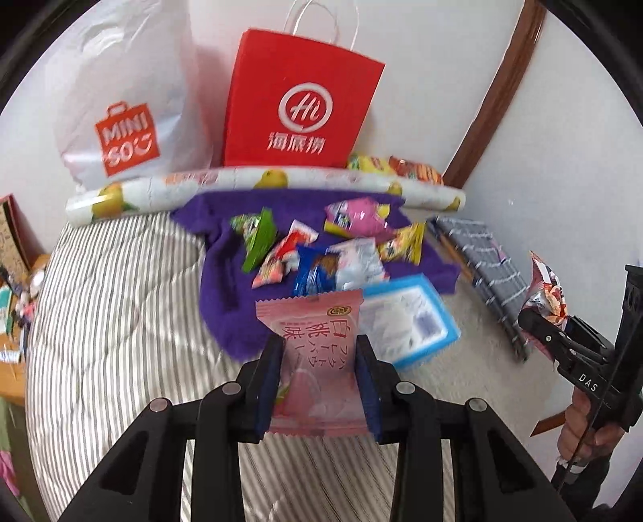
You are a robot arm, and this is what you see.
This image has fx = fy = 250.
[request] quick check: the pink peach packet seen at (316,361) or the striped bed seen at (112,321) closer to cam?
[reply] The pink peach packet.
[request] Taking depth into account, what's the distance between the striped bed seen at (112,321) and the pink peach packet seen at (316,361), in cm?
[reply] Approximately 22.7 centimeters.
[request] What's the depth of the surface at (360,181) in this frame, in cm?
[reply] Approximately 40.9 centimeters.
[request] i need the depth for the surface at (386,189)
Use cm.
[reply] Approximately 43.8 centimeters.
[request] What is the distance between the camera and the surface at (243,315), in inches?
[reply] Approximately 7.9 inches.
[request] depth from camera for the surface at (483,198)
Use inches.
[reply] Approximately 24.5 inches.
